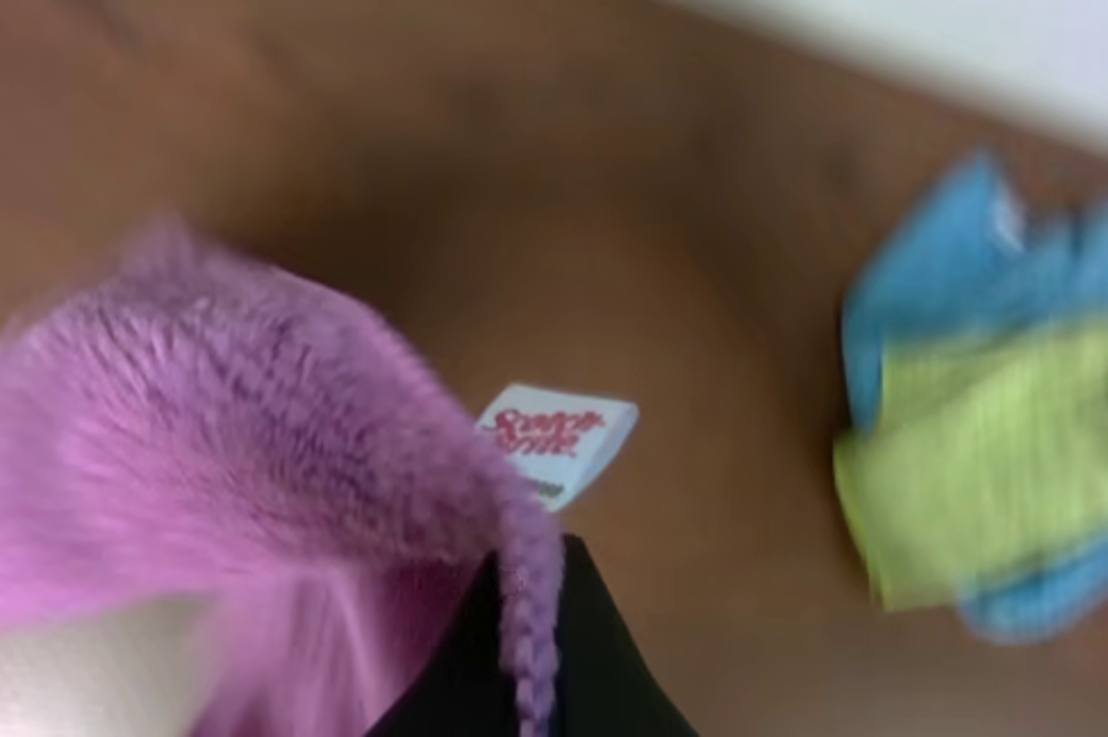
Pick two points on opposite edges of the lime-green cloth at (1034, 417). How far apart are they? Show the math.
Real size ≈ 13.0 cm
Endpoints: (1016, 335), (1064, 551)
Apparent size = √((1064 - 1016)² + (551 - 335)²) = 221 px
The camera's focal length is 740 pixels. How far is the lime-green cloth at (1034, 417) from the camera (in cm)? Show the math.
Depth = focal length × real size / apparent size = 740 × 13.0 / 221 = 43.5 cm
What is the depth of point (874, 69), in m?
0.454
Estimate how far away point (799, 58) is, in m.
0.440
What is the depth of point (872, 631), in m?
0.412
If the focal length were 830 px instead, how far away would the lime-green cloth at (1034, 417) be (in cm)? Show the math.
Depth = focal length × real size / apparent size = 830 × 13.0 / 221 = 48.8 cm
